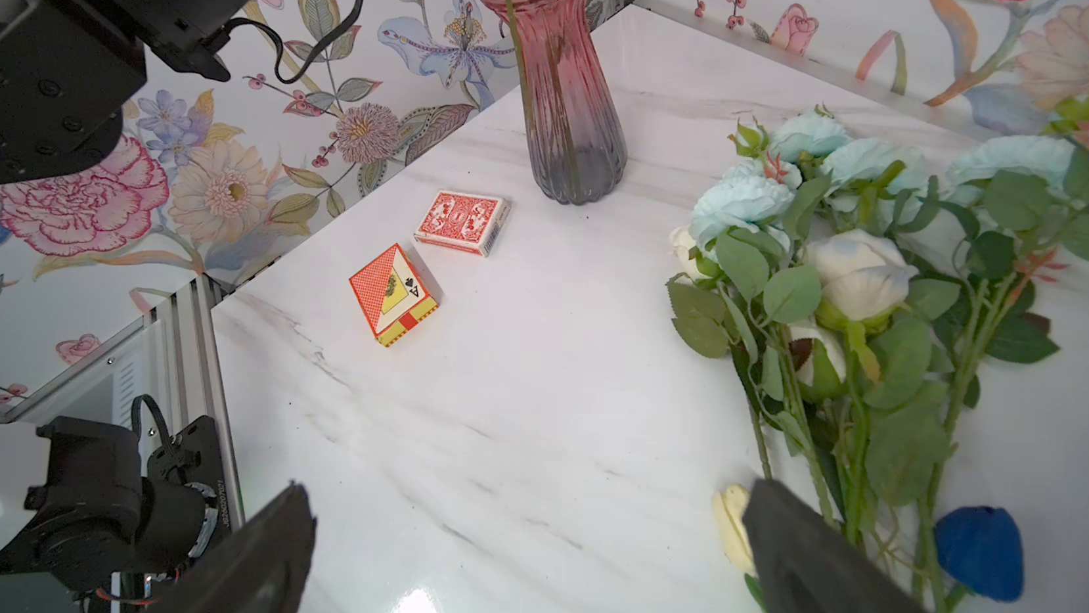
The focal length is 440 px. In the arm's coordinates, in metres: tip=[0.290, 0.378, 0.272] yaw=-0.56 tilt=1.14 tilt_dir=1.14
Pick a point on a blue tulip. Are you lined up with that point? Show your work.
Blue tulip: pixel (977, 533)
Going straight down, the gripper lands at: (629, 594)
Error right in the picture ~ 0.189 m
Error up in the picture ~ 0.022 m
Picture right, in the arm's axes = (cos(yaw), sin(yaw)) = (cos(-0.56), sin(-0.56)) = (0.847, -0.531)
Picture up, in the arm's axes = (-sin(yaw), cos(yaw)) = (0.531, 0.847)
Move = error right * picture right + error up * picture up = 0.189 * (0.847, -0.531) + 0.022 * (0.531, 0.847) = (0.172, -0.082) m
Goal = tip + move = (0.290, 0.378) + (0.172, -0.082) = (0.462, 0.296) m
Distance to move = sqrt(0.172**2 + (-0.082)**2) = 0.191 m
Lined up (within 0.02 m)? 0.191 >= 0.02, so no
